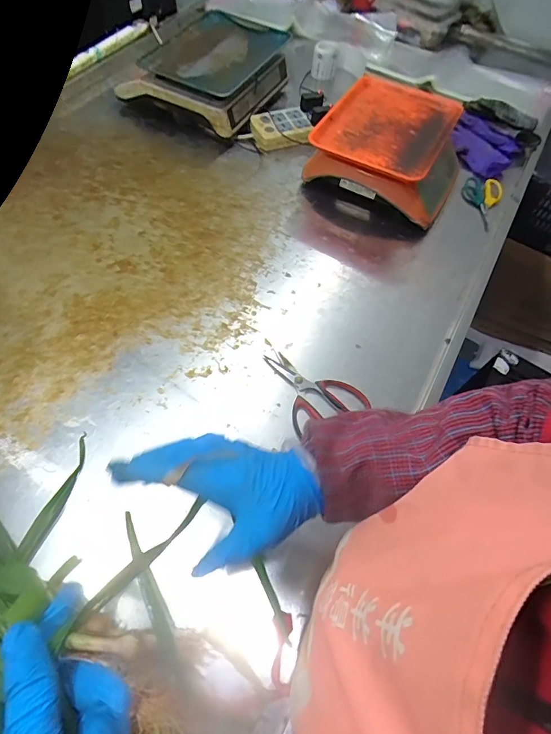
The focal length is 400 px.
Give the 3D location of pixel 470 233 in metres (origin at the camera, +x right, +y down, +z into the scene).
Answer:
(0.404, -0.277, 0.826)

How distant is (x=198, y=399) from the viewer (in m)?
0.623

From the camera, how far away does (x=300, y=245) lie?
78.4 cm

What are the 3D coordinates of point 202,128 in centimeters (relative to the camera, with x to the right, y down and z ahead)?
(-17.2, -56.4, 93.7)

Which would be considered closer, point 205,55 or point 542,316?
point 205,55

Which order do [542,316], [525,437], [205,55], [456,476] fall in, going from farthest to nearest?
[542,316] > [205,55] > [525,437] > [456,476]

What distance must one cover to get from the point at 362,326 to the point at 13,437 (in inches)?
22.67

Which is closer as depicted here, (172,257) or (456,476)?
(456,476)

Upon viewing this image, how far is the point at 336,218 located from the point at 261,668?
2.716 ft

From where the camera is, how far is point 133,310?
69.3 centimetres

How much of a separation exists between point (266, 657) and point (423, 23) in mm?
1562

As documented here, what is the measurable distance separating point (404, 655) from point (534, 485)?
10.5cm

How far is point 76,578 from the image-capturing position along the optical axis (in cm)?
50.7

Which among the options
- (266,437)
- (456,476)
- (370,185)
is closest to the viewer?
(456,476)

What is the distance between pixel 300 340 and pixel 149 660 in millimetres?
473

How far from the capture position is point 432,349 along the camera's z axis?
687mm

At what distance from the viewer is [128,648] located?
43.1 cm

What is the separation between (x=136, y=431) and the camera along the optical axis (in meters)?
0.591

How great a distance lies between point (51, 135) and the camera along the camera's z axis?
0.930 m

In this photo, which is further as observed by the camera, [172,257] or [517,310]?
[517,310]

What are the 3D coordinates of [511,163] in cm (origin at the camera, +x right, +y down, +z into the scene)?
(54.7, -47.2, 92.8)

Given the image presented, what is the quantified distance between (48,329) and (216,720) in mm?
590

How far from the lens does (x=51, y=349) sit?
647 millimetres
